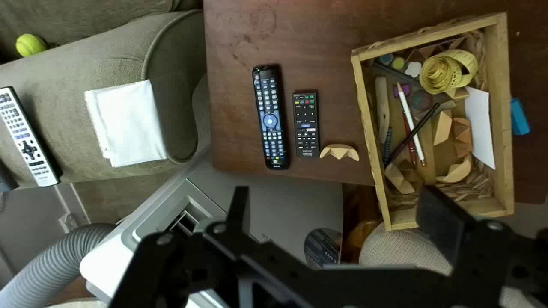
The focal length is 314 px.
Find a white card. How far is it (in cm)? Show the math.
Pixel: (479, 123)
Endpoints: (475, 88), (481, 161)
Apparent size = √((481 − 475)² + (161 − 88)²) = 73 px
True size ≈ 12.7 cm
Distance from the camera = focal length × true size ÷ apparent size = 314 × 12.7 ÷ 73 = 54.6 cm
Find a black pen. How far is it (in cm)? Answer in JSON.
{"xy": [425, 119], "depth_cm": 55.5}
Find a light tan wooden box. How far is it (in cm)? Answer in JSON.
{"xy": [507, 128], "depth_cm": 45.9}
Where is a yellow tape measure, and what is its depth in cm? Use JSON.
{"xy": [445, 70], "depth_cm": 50.1}
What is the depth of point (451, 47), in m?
0.503
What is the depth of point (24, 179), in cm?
67.7
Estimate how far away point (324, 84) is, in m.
0.589
